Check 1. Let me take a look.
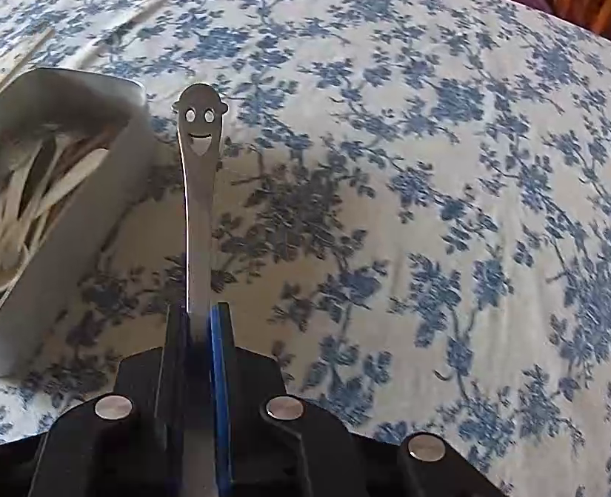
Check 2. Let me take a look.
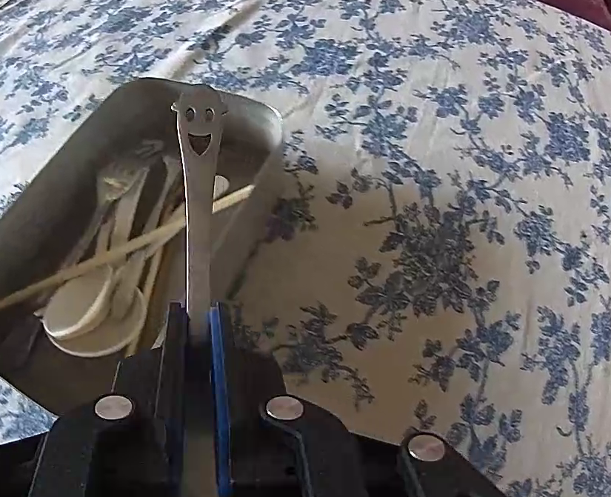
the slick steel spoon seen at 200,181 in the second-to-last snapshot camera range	14.7 cm.
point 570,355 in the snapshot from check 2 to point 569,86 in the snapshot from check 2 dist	28.7 cm.
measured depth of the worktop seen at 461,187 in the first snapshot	32.2 cm.
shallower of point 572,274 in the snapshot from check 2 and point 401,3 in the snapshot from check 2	Point 572,274 in the snapshot from check 2.
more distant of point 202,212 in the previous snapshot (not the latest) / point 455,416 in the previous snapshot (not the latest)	Point 455,416 in the previous snapshot (not the latest).
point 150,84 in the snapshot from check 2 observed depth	27.7 cm.
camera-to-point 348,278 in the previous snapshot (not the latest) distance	27.3 cm.
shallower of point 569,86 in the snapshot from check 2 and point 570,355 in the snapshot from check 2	Point 570,355 in the snapshot from check 2.
